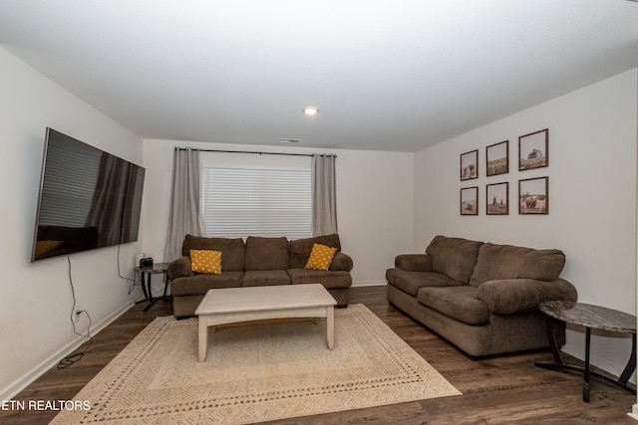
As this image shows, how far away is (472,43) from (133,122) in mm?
3755

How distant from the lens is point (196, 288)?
11.2 feet

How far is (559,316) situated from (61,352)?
160 inches

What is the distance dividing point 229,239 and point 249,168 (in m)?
1.21

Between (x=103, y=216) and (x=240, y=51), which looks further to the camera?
(x=103, y=216)

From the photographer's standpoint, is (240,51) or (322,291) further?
(322,291)

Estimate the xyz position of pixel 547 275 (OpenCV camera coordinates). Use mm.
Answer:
(2074, 569, 2533)

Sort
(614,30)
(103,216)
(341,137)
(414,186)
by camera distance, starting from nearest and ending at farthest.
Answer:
(614,30), (103,216), (341,137), (414,186)

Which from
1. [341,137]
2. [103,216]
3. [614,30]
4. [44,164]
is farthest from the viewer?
[341,137]

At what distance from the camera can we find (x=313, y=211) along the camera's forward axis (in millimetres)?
4762

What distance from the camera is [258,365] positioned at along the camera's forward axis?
237 centimetres

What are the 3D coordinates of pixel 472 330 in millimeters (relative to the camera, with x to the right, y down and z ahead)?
(1345, 1043, 2457)

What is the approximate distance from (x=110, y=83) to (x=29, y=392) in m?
2.48

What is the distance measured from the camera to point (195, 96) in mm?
2701

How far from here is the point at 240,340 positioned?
9.37ft

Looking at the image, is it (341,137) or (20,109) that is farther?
(341,137)

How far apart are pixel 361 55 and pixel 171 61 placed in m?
1.39

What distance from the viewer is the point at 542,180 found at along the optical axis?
2859mm

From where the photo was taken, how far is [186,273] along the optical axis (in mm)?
3508

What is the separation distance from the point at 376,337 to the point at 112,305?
3156 mm

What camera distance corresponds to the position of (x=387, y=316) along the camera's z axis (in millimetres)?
3564

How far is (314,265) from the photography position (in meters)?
4.09

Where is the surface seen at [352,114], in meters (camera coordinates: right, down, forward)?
(0.38, -1.12, 3.21)
